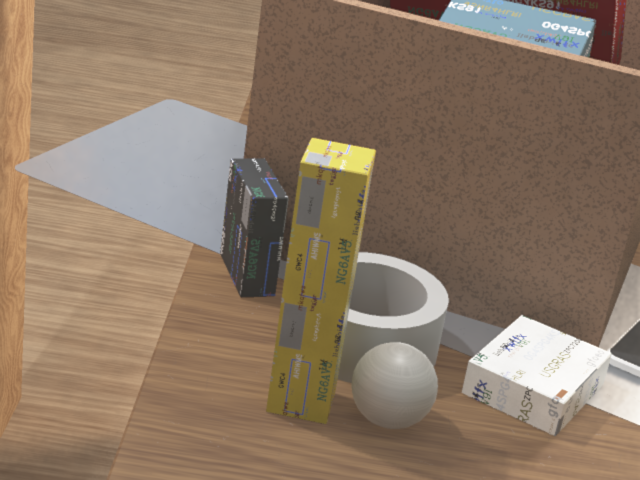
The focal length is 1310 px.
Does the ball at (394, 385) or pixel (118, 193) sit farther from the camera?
pixel (118, 193)
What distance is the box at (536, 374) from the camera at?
89.7 centimetres
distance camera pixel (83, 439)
187.8 centimetres
